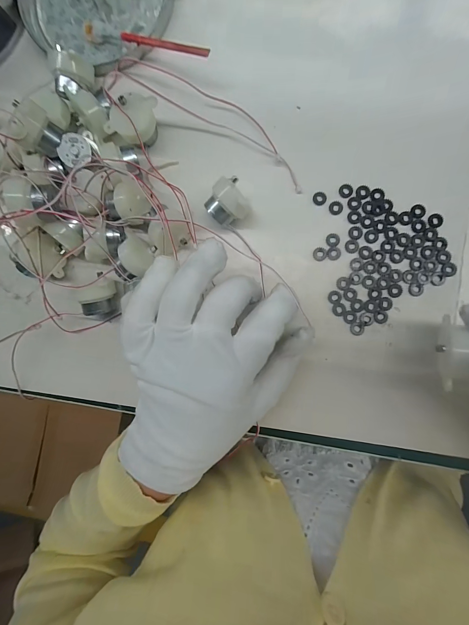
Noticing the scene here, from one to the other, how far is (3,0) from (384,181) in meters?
0.340

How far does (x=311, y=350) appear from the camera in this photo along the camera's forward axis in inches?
8.70

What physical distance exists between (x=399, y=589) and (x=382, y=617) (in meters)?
0.018

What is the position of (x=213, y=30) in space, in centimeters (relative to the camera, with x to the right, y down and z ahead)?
(-1.8, -23.5, 23.3)

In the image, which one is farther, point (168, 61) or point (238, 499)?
point (168, 61)

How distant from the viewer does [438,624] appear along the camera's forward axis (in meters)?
0.142

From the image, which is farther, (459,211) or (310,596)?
(459,211)

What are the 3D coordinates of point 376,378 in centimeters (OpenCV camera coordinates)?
(11.2, 5.2, 21.9)

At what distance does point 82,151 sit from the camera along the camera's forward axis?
8.50 inches

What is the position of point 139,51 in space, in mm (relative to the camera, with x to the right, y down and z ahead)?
(-79, -217, 232)

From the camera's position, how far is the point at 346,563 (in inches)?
6.57

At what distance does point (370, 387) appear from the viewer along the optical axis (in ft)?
0.725

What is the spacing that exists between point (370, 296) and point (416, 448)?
123mm

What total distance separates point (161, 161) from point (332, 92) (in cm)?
14.9

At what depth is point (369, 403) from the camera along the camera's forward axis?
0.222 metres

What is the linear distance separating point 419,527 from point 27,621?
0.892 ft

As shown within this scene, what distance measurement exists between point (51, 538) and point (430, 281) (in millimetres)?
398

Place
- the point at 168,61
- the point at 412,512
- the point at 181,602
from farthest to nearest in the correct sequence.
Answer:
the point at 168,61 > the point at 412,512 > the point at 181,602

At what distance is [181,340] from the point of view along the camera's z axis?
0.164 m

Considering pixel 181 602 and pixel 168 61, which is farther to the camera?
pixel 168 61

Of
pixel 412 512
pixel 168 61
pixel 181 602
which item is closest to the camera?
pixel 181 602

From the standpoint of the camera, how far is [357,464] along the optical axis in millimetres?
241

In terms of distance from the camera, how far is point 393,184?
217 millimetres
